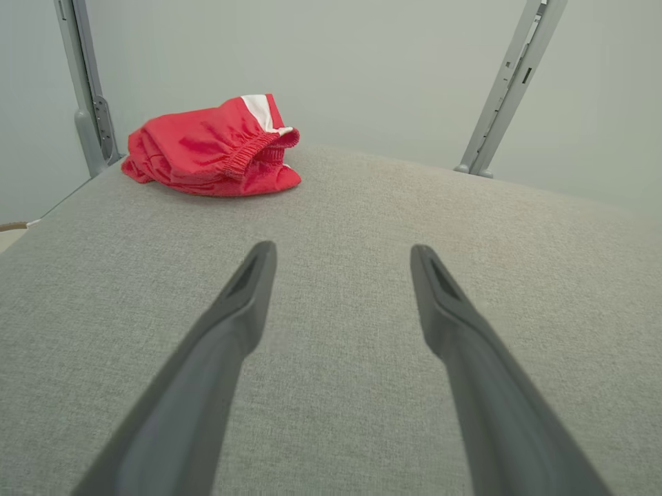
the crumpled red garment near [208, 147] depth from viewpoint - 0.339 m
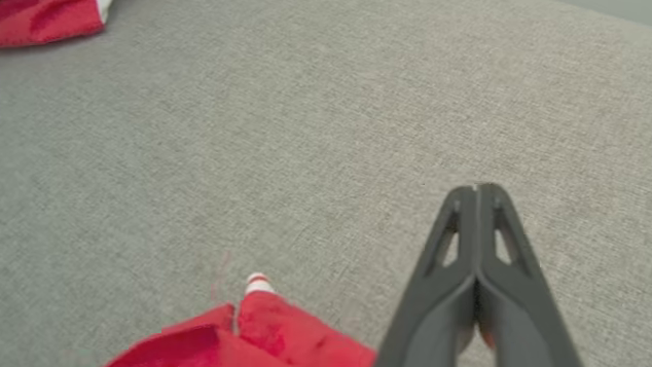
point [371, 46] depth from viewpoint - 0.302 m
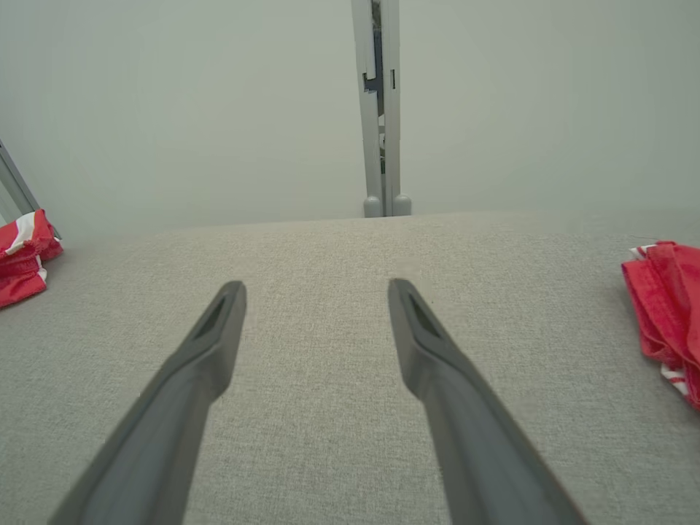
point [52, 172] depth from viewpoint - 0.881 m
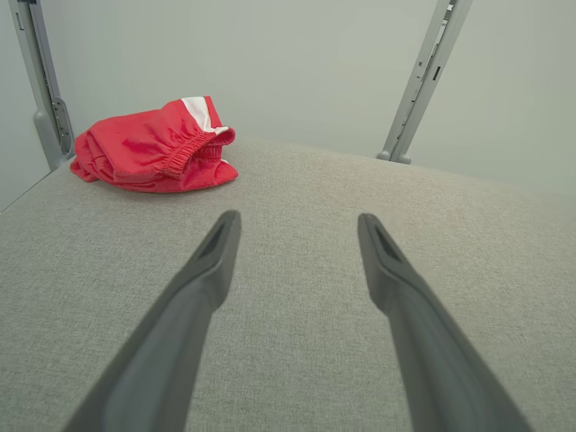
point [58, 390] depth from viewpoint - 0.189 m
